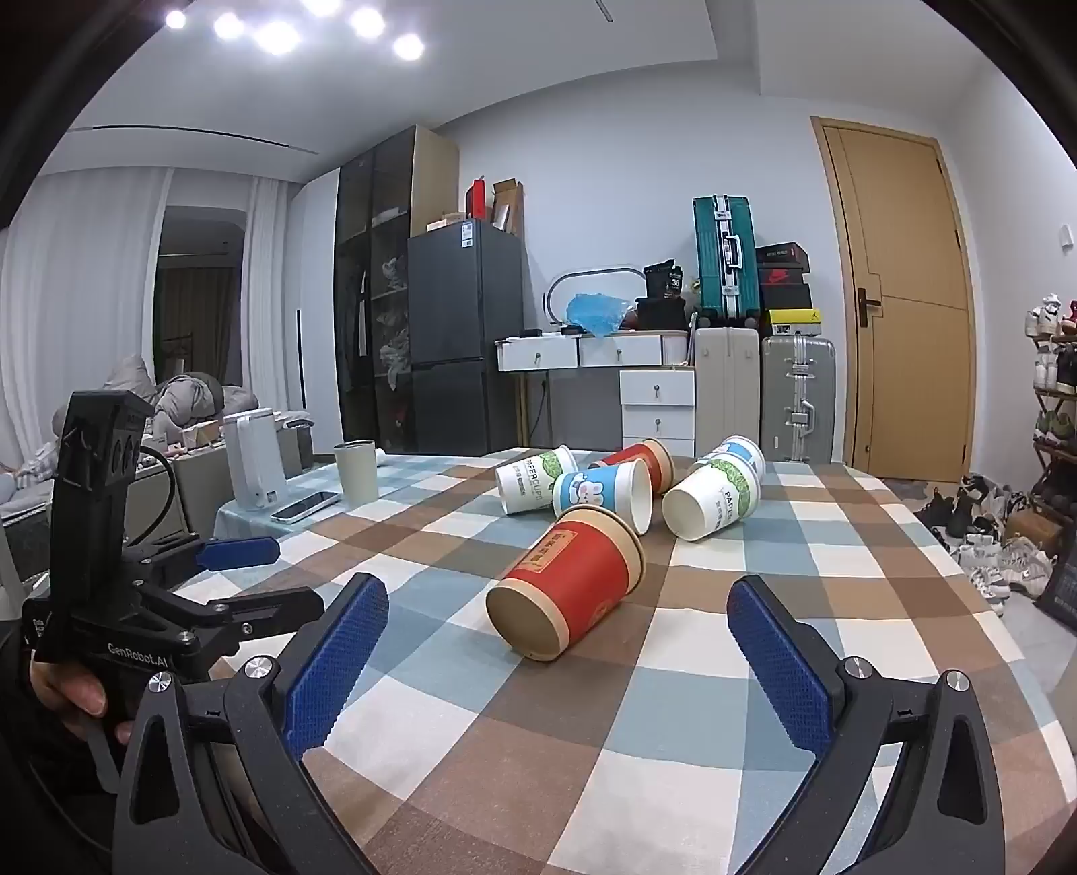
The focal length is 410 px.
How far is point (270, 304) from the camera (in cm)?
258.7
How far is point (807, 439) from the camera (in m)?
1.593
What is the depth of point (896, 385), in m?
1.734
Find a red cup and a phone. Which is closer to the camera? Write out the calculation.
Red cup: at (589, 560), depth ≈ 23.5 cm
Phone: at (308, 505), depth ≈ 77.2 cm
Comparison: 23.5 < 77.2
Closer: red cup
